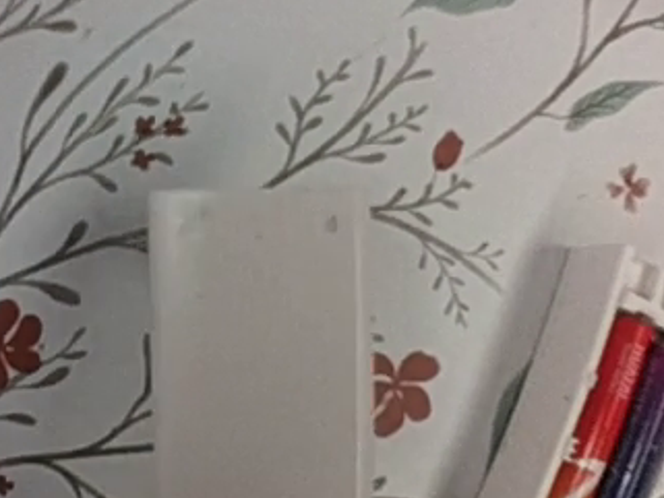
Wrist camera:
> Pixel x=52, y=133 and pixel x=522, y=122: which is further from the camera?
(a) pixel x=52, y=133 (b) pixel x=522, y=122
b
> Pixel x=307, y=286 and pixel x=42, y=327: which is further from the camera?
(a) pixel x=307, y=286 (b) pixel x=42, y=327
b
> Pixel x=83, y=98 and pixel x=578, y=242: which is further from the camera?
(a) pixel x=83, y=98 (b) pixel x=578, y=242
b
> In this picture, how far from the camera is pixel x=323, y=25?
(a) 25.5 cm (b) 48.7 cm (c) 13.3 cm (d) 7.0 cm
c
